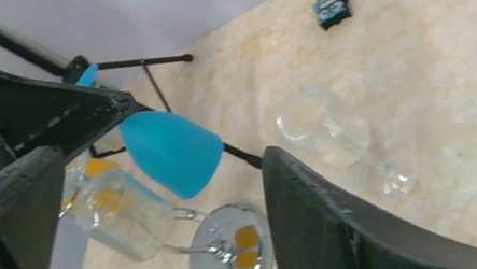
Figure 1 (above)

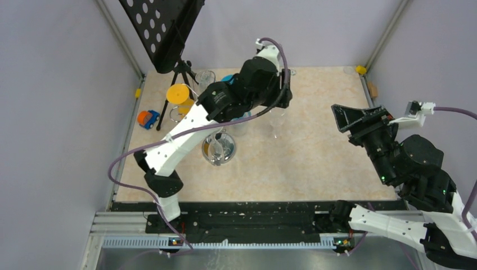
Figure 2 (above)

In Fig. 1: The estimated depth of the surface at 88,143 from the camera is 266 millimetres.
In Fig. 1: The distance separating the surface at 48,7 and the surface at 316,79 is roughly 587 millimetres.
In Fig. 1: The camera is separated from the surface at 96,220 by 411 millimetres.
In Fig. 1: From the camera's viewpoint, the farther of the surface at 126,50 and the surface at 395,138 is the surface at 126,50.
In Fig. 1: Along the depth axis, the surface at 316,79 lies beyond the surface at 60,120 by 469 millimetres.
